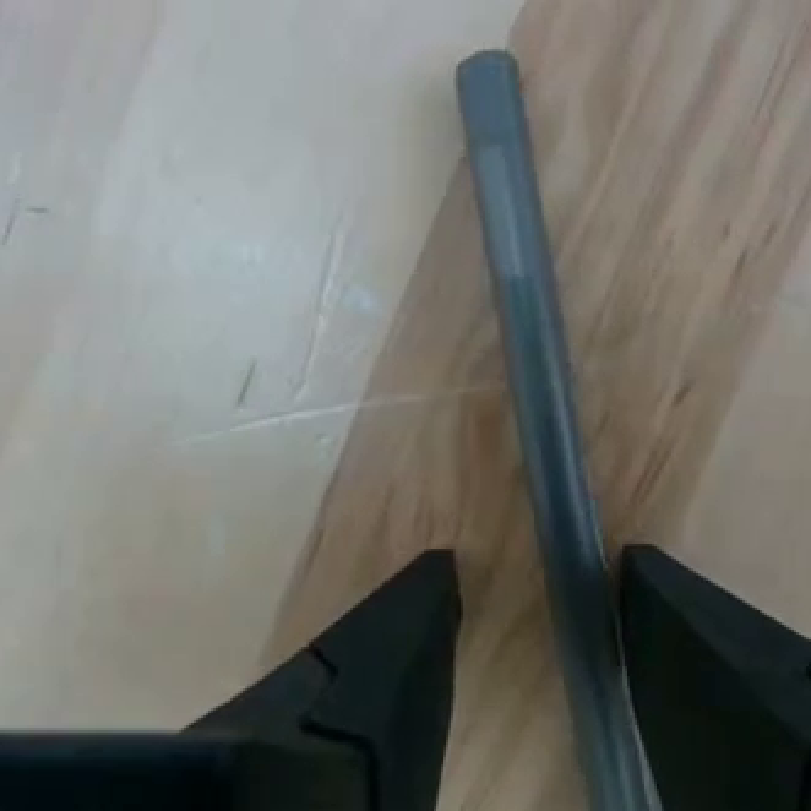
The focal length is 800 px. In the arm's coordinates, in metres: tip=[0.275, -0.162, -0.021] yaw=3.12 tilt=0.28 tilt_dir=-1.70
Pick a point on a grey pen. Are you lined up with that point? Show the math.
Grey pen: pixel (564, 513)
Going straight down, the gripper lands at: (544, 587)
Offset right in the picture ≈ 0.001 m
Offset up in the picture ≈ 0.013 m
Picture right, in the arm's axes = (cos(yaw), sin(yaw)) = (cos(3.12), sin(3.12)) = (-1.000, 0.022)
Picture up, in the arm's axes = (-sin(yaw), cos(yaw)) = (-0.022, -1.000)
Move = offset right * picture right + offset up * picture up = 0.001 * (-1.000, 0.022) + 0.013 * (-0.022, -1.000) = (-0.001, -0.013) m
Target = tip + move = (0.275, -0.162) + (-0.001, -0.013) = (0.274, -0.175) m
Length of the move = sqrt((-0.001)^2 + (-0.013)^2) = 0.013 m
Lined up (within 0.02 m)? 0.013 < 0.02, so yes
